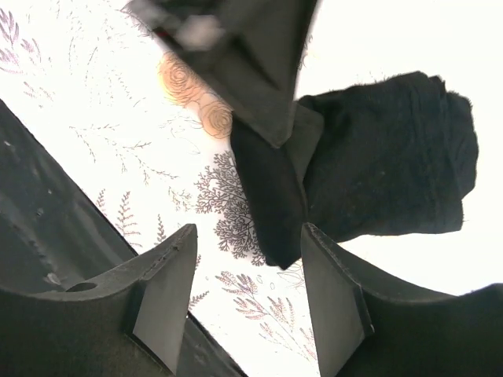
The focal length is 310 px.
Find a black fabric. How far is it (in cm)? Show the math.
Location: (391, 169)
Opposite edges: (245, 193), (476, 142)
Size in pixels = sqrt((476 - 245)**2 + (193 - 142)**2) = 237 px
Actual size ~ 14.6 cm
Distance = focal length * actual size / size in pixels = 310 * 14.6 / 237 = 19.1 cm
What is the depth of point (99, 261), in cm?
23.9
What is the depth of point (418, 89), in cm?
18.4
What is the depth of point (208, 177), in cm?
22.4
